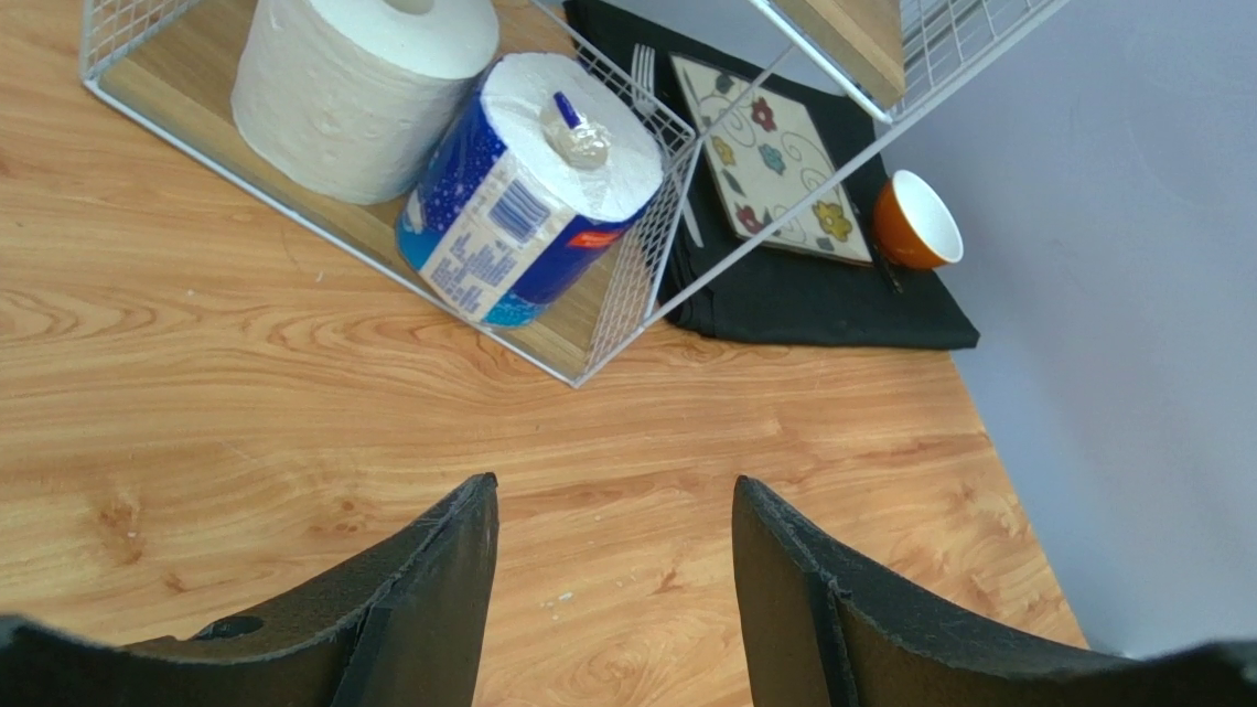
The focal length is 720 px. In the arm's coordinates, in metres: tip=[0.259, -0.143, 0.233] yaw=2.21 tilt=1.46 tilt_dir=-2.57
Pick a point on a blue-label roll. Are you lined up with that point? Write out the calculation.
Blue-label roll: at (539, 183)
Spot straight below the gripper: (322, 677)
Error right in the picture ≈ 0.019 m
Error up in the picture ≈ 0.199 m
Picture right, in the arm's axes = (cos(yaw), sin(yaw)) = (cos(2.21), sin(2.21)) = (-0.597, 0.803)
Picture up, in the arm's axes = (-sin(yaw), cos(yaw)) = (-0.803, -0.597)
Move = error right × picture right + error up × picture up = 0.019 × (-0.597, 0.803) + 0.199 × (-0.803, -0.597) = (-0.171, -0.104) m
New position = tip + move = (0.259, -0.143) + (-0.171, -0.104) = (0.088, -0.247) m
Length of the move = √((-0.171)² + (-0.104)²) = 0.200 m
Lined up (within 0.02 m)? 0.200 ≥ 0.02, so no
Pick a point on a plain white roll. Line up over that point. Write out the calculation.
Plain white roll: at (348, 84)
Spot straight below the gripper: (322, 677)
Error right in the picture ≈ -0.070 m, after correcting for the viewing angle (in raw pixels, the point is right of the landing spot)
Error up in the picture ≈ 0.238 m
Picture right, in the arm's axes = (cos(yaw), sin(yaw)) = (cos(2.21), sin(2.21)) = (-0.597, 0.803)
Picture up, in the arm's axes = (-sin(yaw), cos(yaw)) = (-0.803, -0.597)
Move = error right × picture right + error up × picture up = -0.070 × (-0.597, 0.803) + 0.238 × (-0.803, -0.597) = (-0.149, -0.198) m
New position = tip + move = (0.259, -0.143) + (-0.149, -0.198) = (0.110, -0.341) m
Length of the move = √((-0.149)² + (-0.198)²) = 0.248 m
Lined up to begin with (within 0.02 m)? 0.248 ≥ 0.02, so no
